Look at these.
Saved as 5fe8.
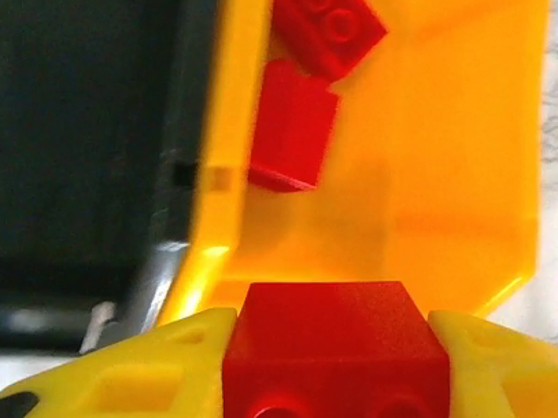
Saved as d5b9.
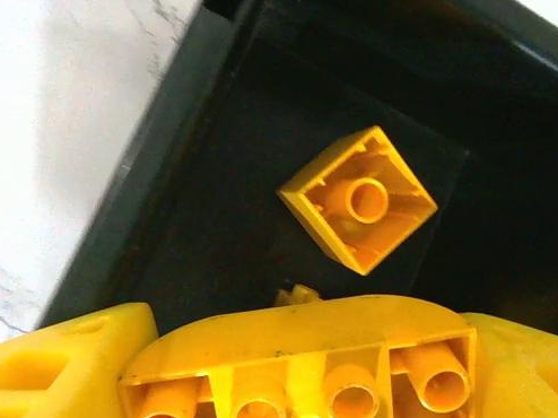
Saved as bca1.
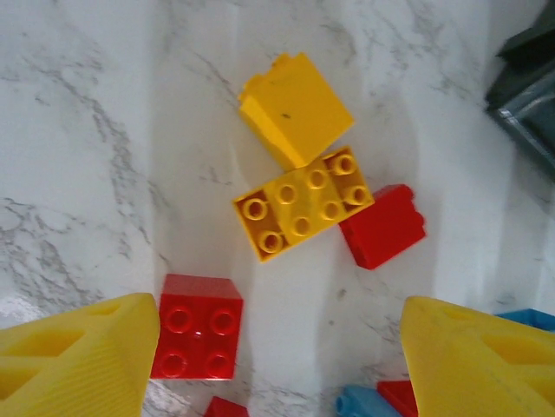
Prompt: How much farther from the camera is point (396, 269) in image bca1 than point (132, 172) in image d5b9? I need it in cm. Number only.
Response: 10.1

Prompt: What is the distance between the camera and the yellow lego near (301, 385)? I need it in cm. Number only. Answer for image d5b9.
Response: 7.5

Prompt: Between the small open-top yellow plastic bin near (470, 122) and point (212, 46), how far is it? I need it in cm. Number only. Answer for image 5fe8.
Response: 11.5

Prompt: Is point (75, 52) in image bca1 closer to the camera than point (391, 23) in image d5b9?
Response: no

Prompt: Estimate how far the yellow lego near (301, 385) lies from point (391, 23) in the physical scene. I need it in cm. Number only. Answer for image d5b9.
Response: 10.1

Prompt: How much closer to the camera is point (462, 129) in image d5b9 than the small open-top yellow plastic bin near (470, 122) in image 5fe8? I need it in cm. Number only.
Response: 4.2

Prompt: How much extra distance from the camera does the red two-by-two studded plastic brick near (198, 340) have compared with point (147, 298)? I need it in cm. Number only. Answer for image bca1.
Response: 3.8

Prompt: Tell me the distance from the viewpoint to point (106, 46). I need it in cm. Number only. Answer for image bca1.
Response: 15.3

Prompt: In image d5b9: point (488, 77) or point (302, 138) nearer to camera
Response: point (488, 77)

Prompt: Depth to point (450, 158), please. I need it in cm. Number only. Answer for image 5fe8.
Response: 21.4

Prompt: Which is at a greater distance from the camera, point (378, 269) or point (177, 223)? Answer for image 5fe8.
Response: point (378, 269)

